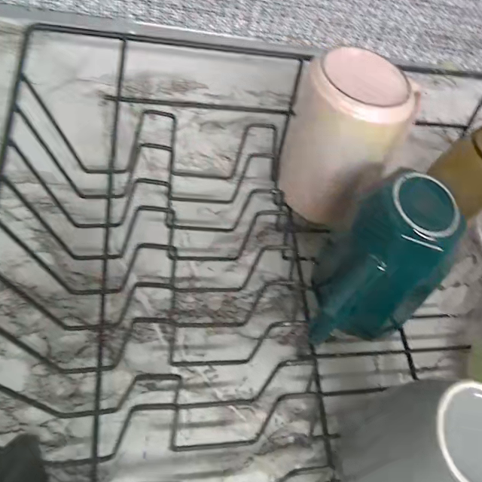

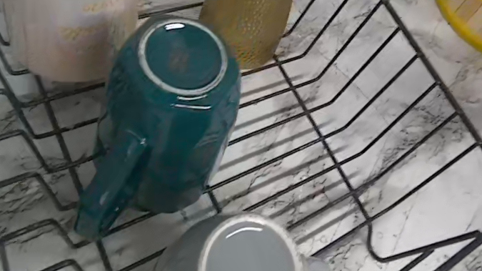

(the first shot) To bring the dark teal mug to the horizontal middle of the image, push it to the left.
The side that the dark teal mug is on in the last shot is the left.
